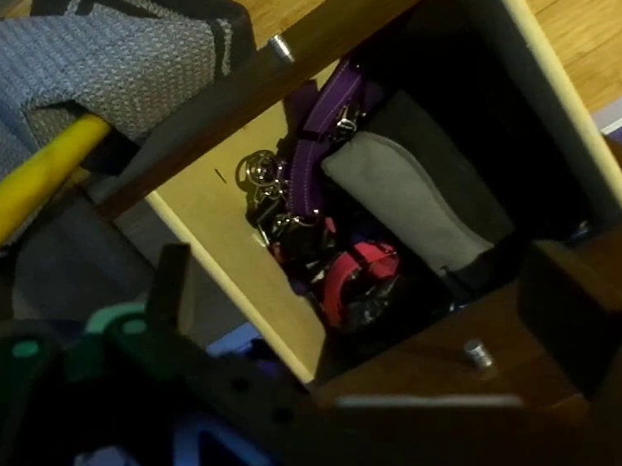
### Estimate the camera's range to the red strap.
about 23.1 inches

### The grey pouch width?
about 3.5 inches

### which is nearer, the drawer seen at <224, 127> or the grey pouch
the drawer

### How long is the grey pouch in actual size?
about 7.1 inches

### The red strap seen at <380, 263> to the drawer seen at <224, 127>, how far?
about 9.5 inches

